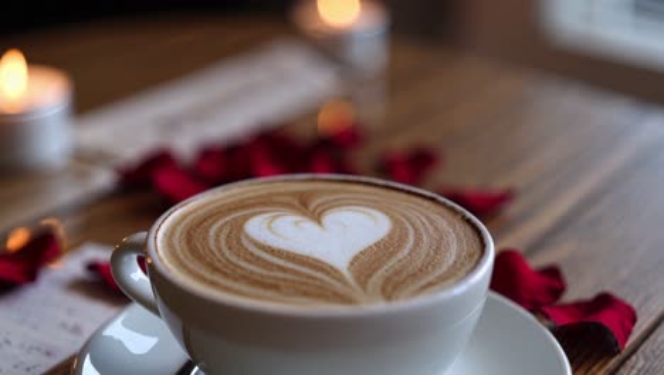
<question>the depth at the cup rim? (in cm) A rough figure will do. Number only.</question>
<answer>36</answer>
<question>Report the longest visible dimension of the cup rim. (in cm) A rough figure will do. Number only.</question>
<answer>9</answer>
